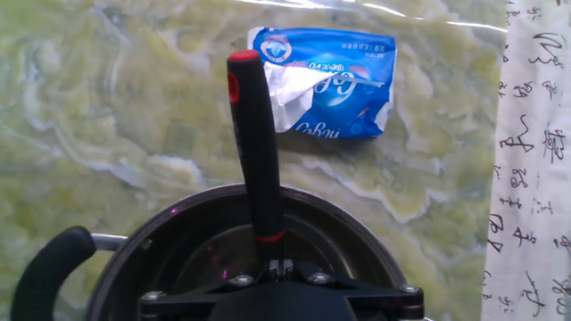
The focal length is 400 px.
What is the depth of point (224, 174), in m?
0.42
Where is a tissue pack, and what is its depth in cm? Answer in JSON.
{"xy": [345, 58], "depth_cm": 39.4}
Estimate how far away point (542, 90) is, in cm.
41.6
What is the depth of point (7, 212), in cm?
40.3
